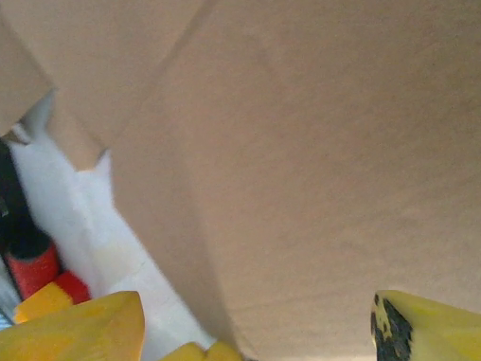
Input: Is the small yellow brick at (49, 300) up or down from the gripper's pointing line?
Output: down
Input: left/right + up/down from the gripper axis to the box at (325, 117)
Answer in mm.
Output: 23 right and 34 up
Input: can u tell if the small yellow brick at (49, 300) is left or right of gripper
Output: left
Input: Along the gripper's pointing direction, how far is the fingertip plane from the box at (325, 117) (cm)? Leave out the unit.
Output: 5.1
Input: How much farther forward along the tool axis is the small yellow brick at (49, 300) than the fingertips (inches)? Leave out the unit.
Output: 7.7
